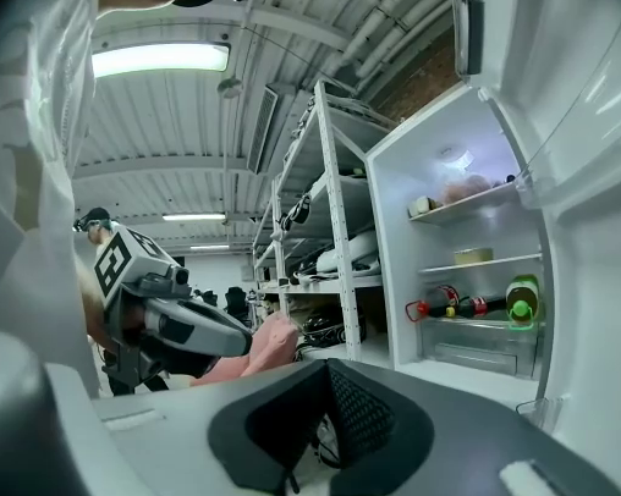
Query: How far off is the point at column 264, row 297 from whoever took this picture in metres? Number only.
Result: 2.90
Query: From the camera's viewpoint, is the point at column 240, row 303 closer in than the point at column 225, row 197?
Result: No
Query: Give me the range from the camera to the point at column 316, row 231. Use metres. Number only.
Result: 1.43
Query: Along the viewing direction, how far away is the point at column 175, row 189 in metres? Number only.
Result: 2.96
